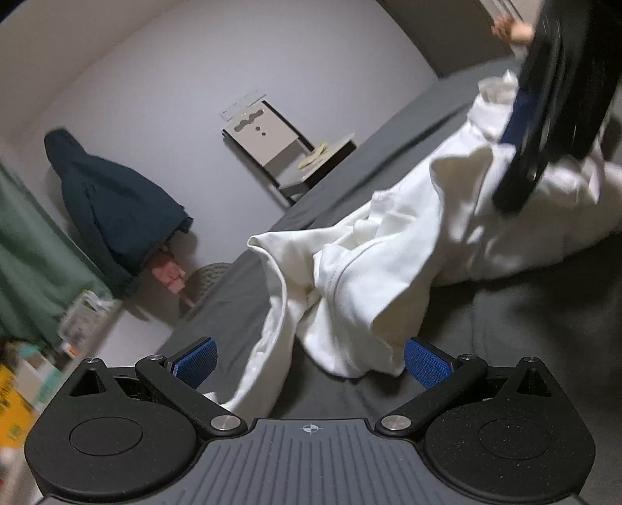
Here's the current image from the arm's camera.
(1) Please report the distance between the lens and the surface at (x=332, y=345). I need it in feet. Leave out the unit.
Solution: 0.8
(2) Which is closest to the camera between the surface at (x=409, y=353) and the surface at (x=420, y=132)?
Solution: surface at (x=409, y=353)
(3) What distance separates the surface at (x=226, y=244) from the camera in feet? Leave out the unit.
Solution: 5.5
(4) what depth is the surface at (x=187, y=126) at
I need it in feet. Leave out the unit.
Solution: 4.9
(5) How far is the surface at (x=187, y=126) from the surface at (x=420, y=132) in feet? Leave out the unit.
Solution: 4.9
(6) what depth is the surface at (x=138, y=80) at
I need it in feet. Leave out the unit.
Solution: 4.3
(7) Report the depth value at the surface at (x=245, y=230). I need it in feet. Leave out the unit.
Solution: 5.6
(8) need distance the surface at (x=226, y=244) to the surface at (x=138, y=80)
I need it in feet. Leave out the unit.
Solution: 4.0
